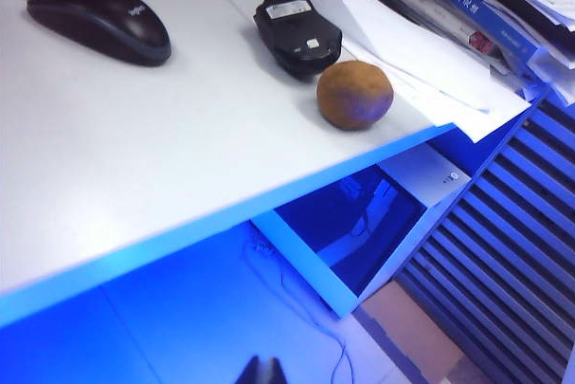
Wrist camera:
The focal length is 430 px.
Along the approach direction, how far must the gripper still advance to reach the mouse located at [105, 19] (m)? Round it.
About 0.28 meters.
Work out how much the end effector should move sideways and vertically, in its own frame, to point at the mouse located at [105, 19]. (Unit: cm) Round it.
Left by 14 centimeters, up by 4 centimeters.
